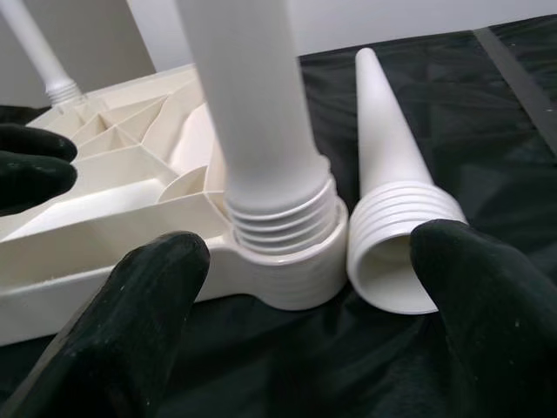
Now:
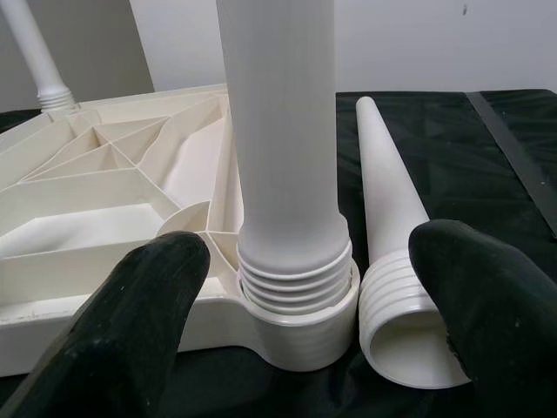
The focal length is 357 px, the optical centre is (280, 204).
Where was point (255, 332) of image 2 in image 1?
[252, 276]
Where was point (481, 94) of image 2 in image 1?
[490, 29]
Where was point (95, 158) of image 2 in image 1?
[103, 141]
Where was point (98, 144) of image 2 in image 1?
[105, 128]
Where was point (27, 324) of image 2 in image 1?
[47, 286]
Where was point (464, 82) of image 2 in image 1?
[470, 18]
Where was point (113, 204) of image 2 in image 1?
[123, 182]
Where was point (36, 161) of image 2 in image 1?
hidden
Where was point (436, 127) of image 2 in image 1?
[439, 70]
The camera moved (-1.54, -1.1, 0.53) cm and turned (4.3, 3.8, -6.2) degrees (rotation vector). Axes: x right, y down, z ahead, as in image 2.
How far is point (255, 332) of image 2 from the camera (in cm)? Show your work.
In image 1: (252, 276)
Lens distortion: small
Corrected for the turn = (252, 276) rotated by (-4.3, -3.8, 6.2) degrees = (218, 300)
Shift in x = 218 - 255 = -37 px
Pixels from centre = 218 - 280 = -62 px
Depth = (focal length · move right - pixels from centre · move ahead) / shift = (357 · (-1.54) - (-62) · 0.53) / (-37) = (-549.78 - (-32.86)) / (-37) = -516.92 / (-37) = 14.0 cm
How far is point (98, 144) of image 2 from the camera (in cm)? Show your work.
In image 1: (105, 128)
Lens distortion: small
Corrected for the turn = (105, 128) rotated by (-4.3, -3.8, 6.2) degrees = (86, 133)
Shift in x = 86 - 98 = -12 px
Pixels from centre = 86 - 280 = -194 px
Depth = (focal length · move right - pixels from centre · move ahead) / shift = (357 · (-1.54) - (-194) · 0.53) / (-12) = (-549.78 - (-102.82)) / (-12) = -446.96 / (-12) = 37.2 cm
